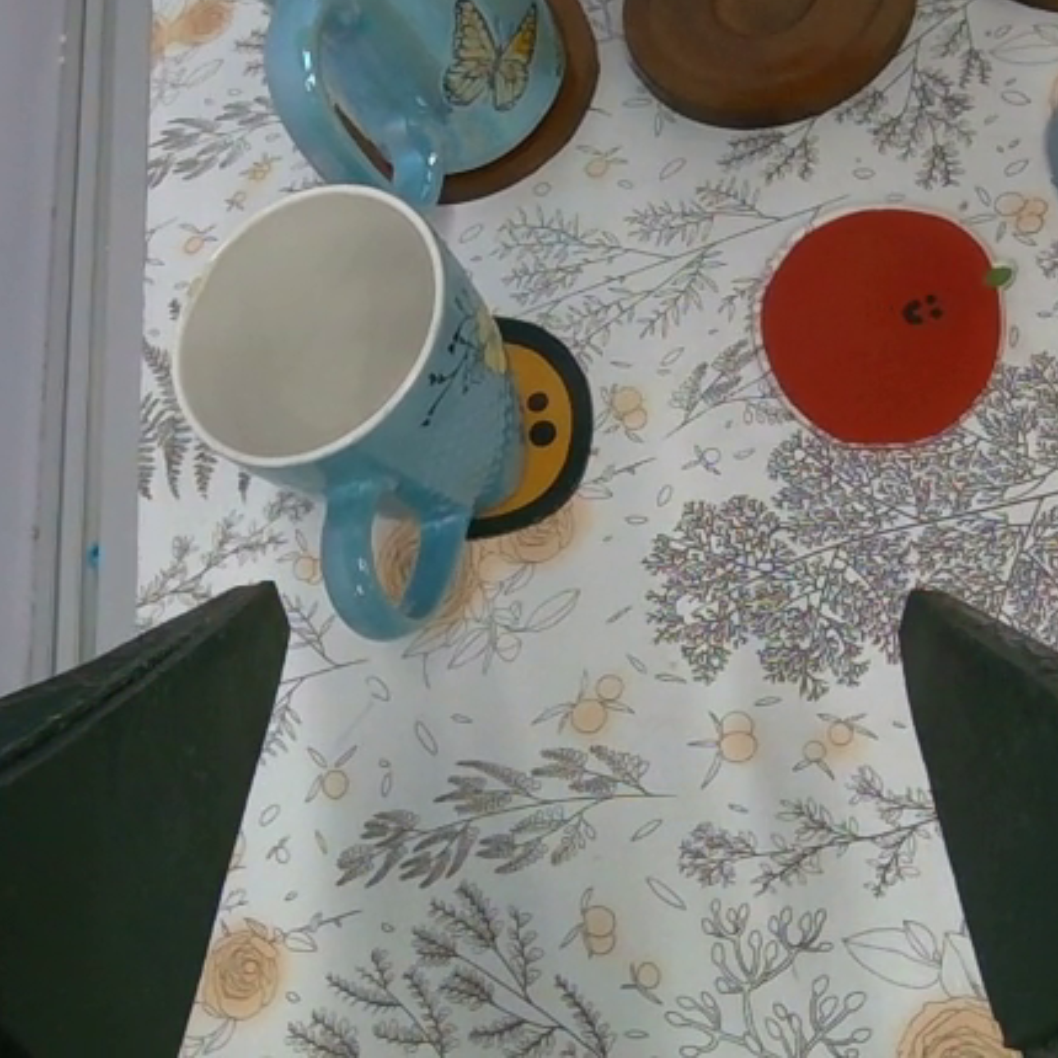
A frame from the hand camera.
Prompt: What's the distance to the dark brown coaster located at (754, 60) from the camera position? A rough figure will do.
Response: ~38 cm

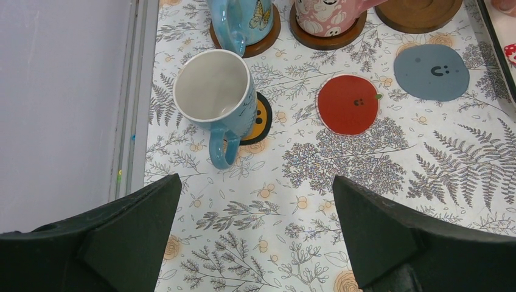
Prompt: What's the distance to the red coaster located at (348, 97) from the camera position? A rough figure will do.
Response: ~34 cm

